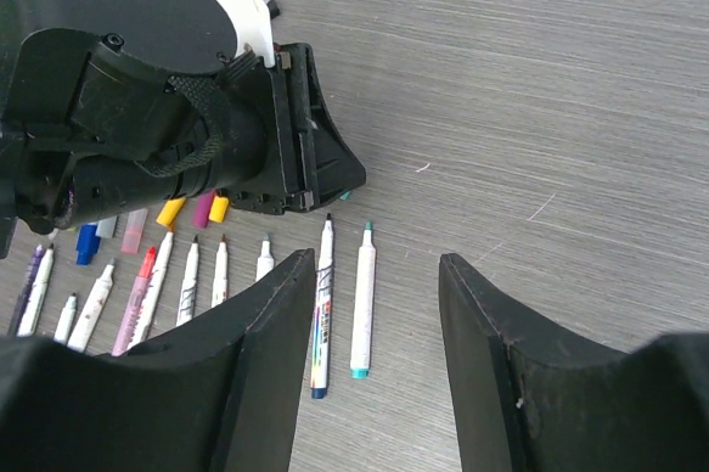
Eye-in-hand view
quick check: the red cap left or right of the tool tip
I'd say left.

Give the horizontal offset in the image from the fingertips to the thin white pen at <33, 308>. (in cm)
My estimate is 29.0 cm left.

Figure out the distance from the fingertips to the white-barrelled pen at <68, 312>. (in cm)
Something like 36.0 cm.

Ignoring left-right and up-down, how far ahead of the fingers along the approach axis is the red cap? (in cm)
13.3 cm or so.

